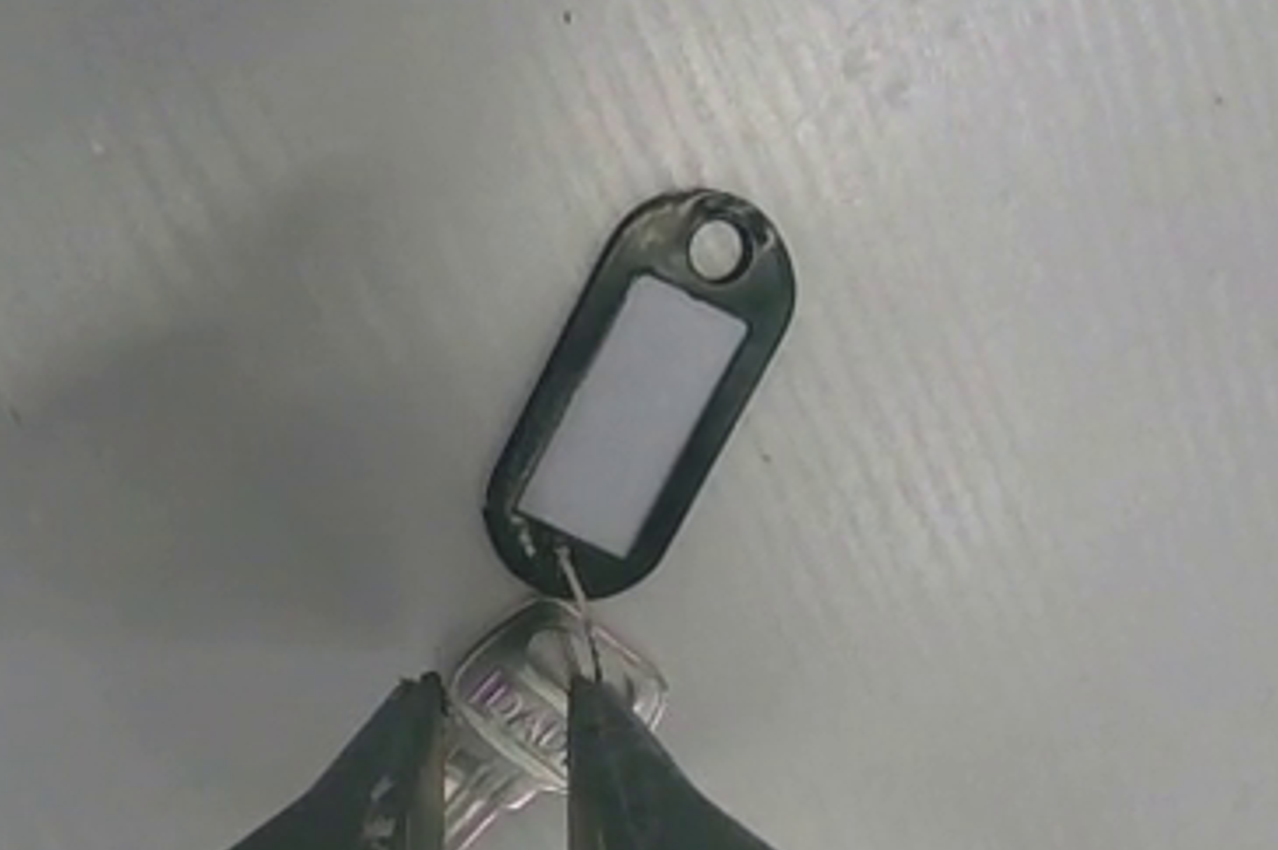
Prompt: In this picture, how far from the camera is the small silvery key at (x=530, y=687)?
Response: ~161 millimetres

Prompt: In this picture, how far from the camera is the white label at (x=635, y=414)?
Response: ~153 millimetres

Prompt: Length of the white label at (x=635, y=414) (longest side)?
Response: ~29 millimetres

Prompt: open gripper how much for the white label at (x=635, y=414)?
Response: ~13 millimetres

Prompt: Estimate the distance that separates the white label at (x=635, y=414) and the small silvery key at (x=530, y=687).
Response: ~34 millimetres

